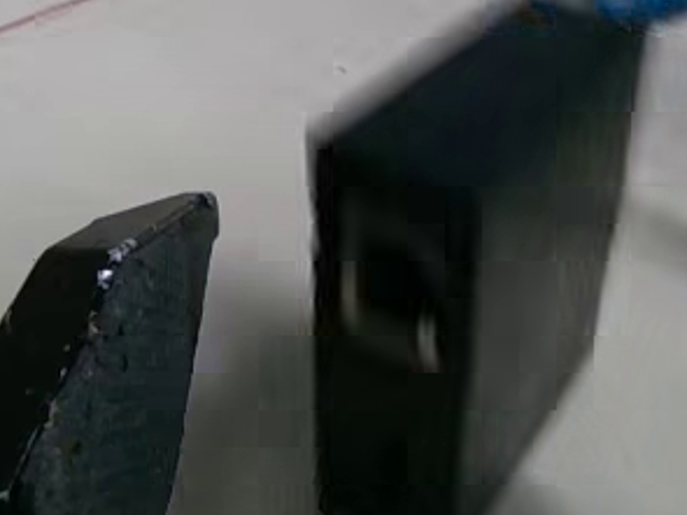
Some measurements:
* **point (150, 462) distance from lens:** 86 mm.
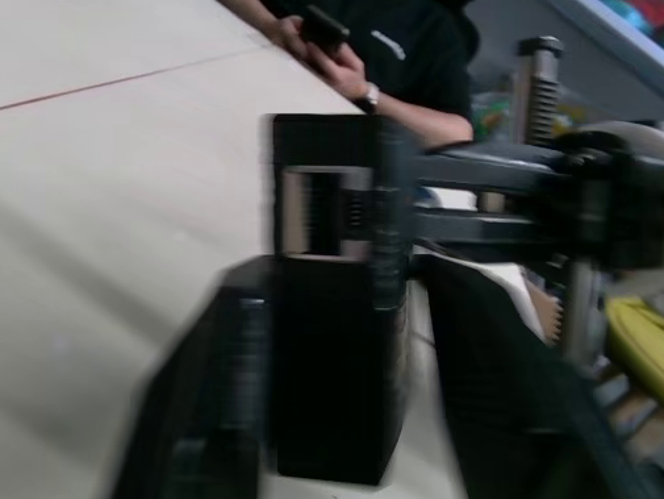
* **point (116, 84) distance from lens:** 320 mm.
